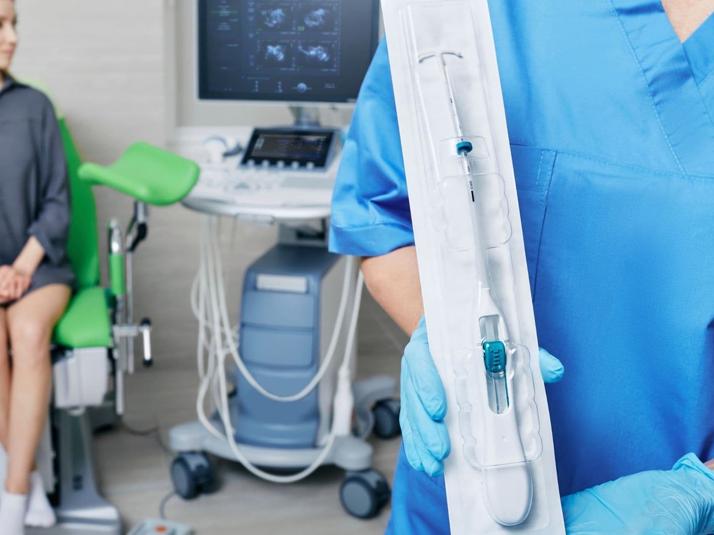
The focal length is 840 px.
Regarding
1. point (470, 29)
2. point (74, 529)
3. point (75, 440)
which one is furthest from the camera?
point (75, 440)

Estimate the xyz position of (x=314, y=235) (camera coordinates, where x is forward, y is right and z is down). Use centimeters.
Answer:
(240, -12, -9)

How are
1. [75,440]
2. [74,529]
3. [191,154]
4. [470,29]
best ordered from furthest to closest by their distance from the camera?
[191,154] → [75,440] → [74,529] → [470,29]

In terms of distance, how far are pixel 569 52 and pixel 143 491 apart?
190 cm

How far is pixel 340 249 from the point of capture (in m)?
0.81

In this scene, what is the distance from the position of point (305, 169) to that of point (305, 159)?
4 cm

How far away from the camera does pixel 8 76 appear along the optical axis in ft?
7.07

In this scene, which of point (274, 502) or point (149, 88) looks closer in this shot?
point (274, 502)

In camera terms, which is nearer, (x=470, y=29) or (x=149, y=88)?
(x=470, y=29)

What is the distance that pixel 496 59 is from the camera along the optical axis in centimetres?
66

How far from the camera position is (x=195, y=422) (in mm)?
2345

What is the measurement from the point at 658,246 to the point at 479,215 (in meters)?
0.17

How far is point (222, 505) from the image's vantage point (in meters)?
2.22

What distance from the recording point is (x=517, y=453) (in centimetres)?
59

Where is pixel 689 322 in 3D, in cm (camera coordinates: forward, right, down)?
(67, 26, 4)

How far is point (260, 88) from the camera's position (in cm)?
235

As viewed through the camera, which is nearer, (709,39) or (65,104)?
(709,39)

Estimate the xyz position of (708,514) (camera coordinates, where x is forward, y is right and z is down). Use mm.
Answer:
(621, 257, 181)

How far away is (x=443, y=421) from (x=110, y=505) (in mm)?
1648

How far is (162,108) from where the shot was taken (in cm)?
273

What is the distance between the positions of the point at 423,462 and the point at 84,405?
5.06ft

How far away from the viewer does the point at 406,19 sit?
2.04 ft

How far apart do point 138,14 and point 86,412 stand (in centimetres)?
124
